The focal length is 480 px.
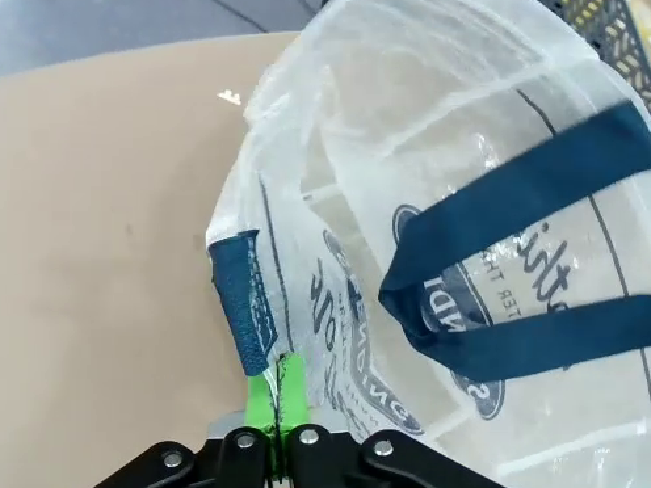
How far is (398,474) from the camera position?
94 mm

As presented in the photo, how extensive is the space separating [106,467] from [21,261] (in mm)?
193

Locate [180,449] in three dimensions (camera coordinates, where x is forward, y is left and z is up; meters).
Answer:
(0.098, 0.033, -0.047)

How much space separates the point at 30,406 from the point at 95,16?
1.37 metres

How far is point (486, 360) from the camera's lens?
25.7cm

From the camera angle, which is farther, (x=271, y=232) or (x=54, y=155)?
(x=54, y=155)

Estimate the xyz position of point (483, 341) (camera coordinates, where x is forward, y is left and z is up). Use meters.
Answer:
(0.252, -0.089, -0.054)

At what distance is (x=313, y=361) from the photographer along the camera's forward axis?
6.58 inches

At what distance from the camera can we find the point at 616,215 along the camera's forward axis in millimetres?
198

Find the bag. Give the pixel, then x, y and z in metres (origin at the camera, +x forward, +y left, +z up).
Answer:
(471, 175), at (0.236, -0.075, 0.036)

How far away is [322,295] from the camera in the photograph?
0.584 feet

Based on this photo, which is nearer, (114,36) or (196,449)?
(196,449)

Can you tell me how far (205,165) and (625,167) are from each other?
325 millimetres

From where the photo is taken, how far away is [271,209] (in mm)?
159

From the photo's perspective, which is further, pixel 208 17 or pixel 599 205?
pixel 208 17

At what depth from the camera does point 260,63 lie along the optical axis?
0.42 meters

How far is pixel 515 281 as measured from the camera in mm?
239

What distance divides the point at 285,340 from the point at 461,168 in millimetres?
138
